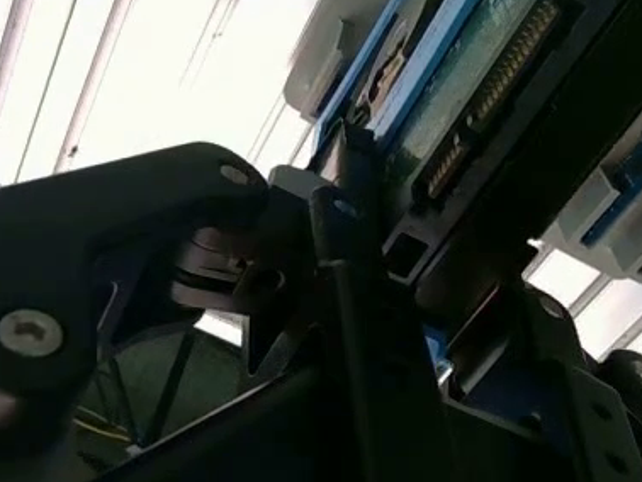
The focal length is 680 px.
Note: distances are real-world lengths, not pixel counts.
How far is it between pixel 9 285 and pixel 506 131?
74mm

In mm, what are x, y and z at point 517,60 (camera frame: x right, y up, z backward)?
(31, 29, -104)

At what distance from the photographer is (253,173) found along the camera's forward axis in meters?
0.113

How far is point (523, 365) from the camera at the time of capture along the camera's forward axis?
0.357 ft

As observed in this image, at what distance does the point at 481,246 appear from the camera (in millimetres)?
115

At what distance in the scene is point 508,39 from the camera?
109mm

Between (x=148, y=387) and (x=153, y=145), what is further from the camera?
(x=148, y=387)

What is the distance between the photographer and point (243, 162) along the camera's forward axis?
0.114 meters

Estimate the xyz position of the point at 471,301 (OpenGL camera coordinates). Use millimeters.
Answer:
(27, -11, -121)

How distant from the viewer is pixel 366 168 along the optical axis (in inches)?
5.42

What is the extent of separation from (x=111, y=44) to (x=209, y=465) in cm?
28.5

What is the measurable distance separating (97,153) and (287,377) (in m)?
0.291

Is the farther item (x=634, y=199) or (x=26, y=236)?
(x=634, y=199)

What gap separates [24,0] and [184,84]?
0.078 m

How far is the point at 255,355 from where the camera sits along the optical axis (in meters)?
0.107

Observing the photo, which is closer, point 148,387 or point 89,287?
point 89,287

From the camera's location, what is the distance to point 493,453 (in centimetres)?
8.6
